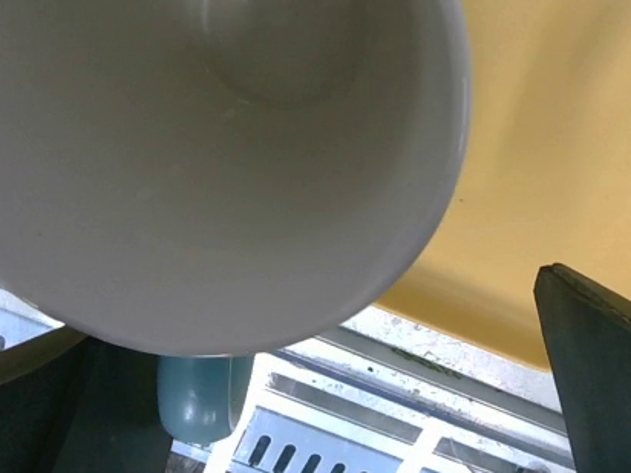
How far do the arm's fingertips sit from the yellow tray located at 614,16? Roughly 103 millimeters
